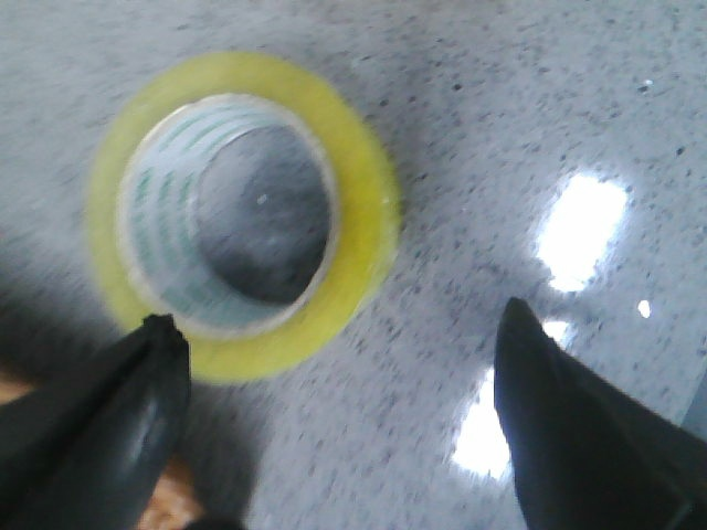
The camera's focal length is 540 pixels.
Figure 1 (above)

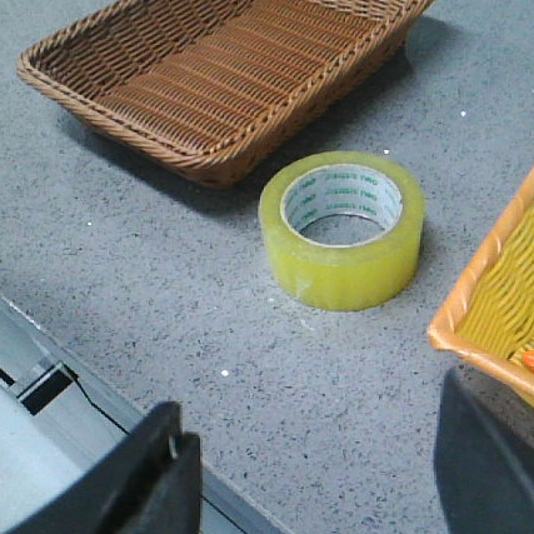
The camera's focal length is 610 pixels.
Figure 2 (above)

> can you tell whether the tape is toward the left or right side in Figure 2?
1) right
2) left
1
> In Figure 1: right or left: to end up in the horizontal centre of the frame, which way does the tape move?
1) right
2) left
1
